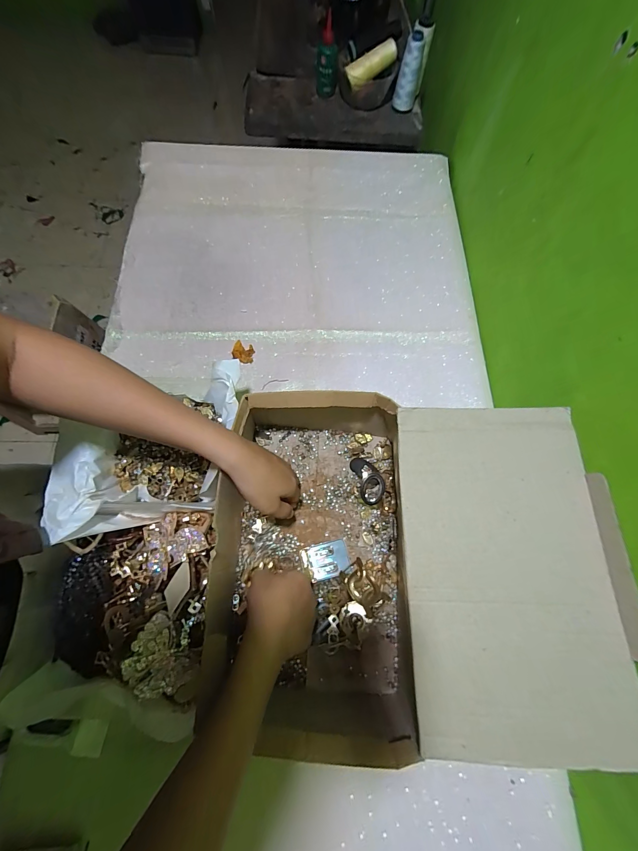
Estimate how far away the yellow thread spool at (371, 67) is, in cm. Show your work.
Edges: (347, 79), (397, 47)
Real size ~ 12.5 cm
Size in the image = sqrt((397 - 347)**2 + (79 - 47)**2) = 59 px
Focal length ~ 320 px
Depth = focal length * real size / size in the image = 320 * 12.5 / 59 = 67.8 cm
